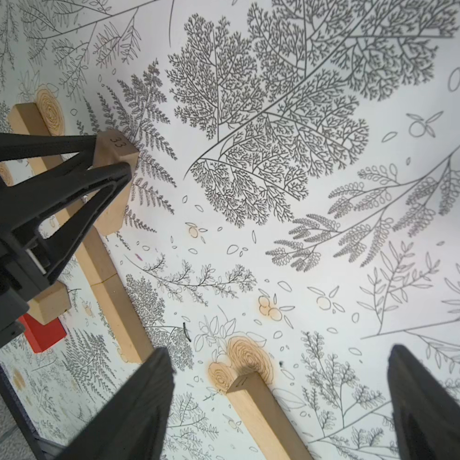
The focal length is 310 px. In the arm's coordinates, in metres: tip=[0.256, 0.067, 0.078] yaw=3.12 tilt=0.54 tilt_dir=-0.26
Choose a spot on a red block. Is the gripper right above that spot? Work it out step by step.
Red block: at (43, 336)
Going straight down, the gripper lands at: (351, 250)
Offset right in the picture ≈ -0.346 m
Offset up in the picture ≈ -0.203 m
Picture right, in the arm's axes = (cos(yaw), sin(yaw)) = (cos(3.12), sin(3.12)) = (-1.000, 0.022)
Picture up, in the arm's axes = (-sin(yaw), cos(yaw)) = (-0.022, -1.000)
Move = offset right × picture right + offset up × picture up = -0.346 × (-1.000, 0.022) + (-0.203) × (-0.022, -1.000) = (0.350, 0.195) m
Goal = tip + move = (0.256, 0.067) + (0.350, 0.195) = (0.606, 0.262) m
Distance to move = √(0.350² + 0.195²) = 0.401 m
Lined up (within 0.02 m)? 0.401 ≥ 0.02, so no
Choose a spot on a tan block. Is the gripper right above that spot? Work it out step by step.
Tan block: at (263, 418)
Going straight down, the gripper lands at: (351, 250)
Offset right in the picture ≈ -0.044 m
Offset up in the picture ≈ -0.125 m
Picture right, in the arm's axes = (cos(yaw), sin(yaw)) = (cos(3.12), sin(3.12)) = (-1.000, 0.022)
Picture up, in the arm's axes = (-sin(yaw), cos(yaw)) = (-0.022, -1.000)
Move = offset right × picture right + offset up × picture up = -0.044 × (-1.000, 0.022) + (-0.125) × (-0.022, -1.000) = (0.047, 0.124) m
Goal = tip + move = (0.256, 0.067) + (0.047, 0.124) = (0.303, 0.191) m
Distance to move = √(0.047² + 0.124²) = 0.133 m
Lined up (within 0.02 m)? 0.133 ≥ 0.02, so no
